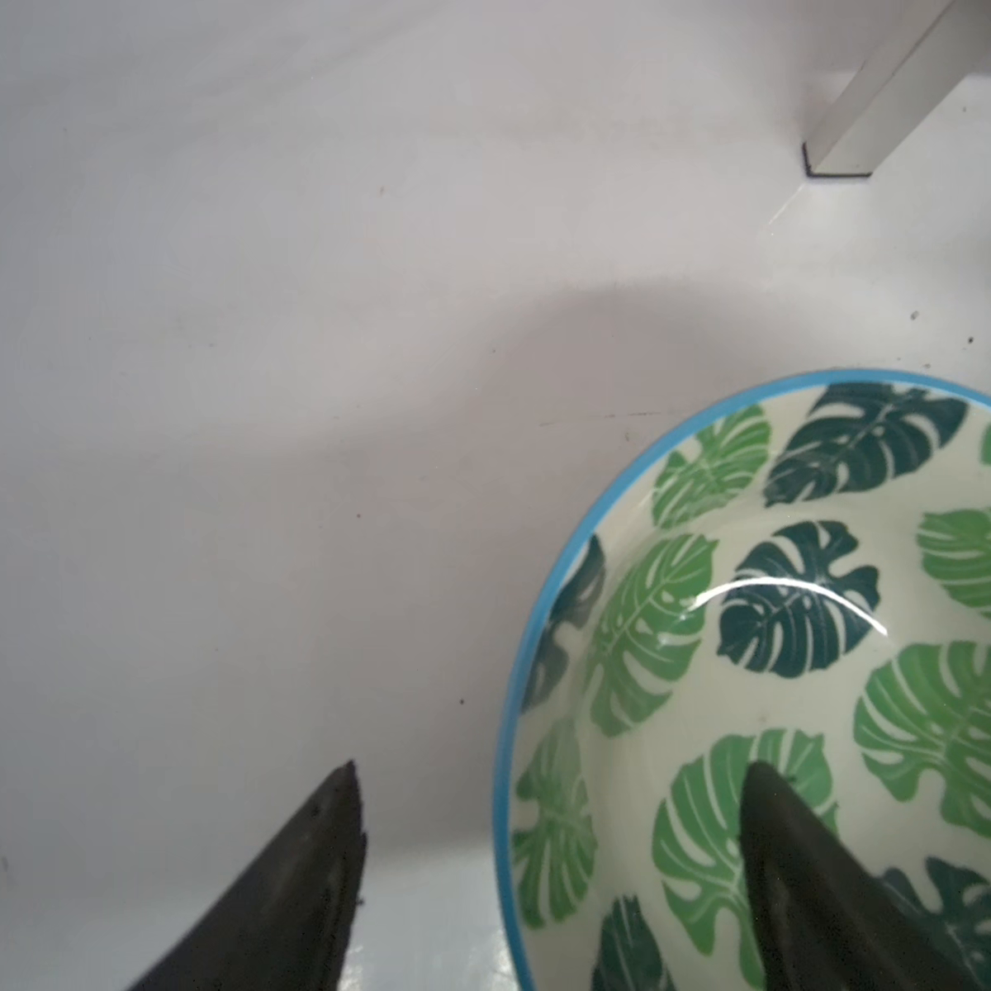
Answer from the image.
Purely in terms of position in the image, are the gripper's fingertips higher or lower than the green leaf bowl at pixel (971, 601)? lower
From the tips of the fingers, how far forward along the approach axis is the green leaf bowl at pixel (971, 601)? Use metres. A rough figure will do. 0.03 m
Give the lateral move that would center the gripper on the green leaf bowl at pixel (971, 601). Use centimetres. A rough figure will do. right by 9 cm
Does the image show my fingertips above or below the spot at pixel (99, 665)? below
